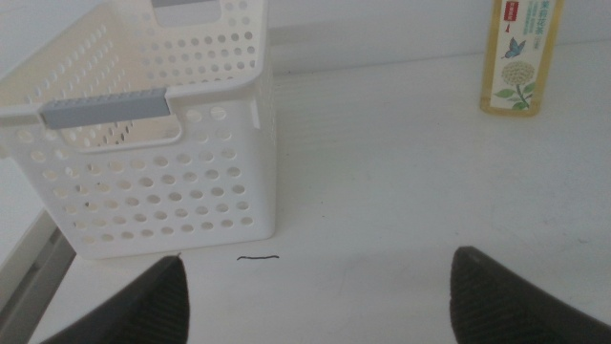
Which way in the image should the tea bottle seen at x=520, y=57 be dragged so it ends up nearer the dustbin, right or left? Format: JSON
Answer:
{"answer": "left"}
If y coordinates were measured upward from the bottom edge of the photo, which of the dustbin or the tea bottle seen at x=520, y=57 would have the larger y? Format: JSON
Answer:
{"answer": "the tea bottle"}
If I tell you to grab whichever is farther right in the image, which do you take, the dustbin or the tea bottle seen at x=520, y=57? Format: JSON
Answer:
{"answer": "the tea bottle"}
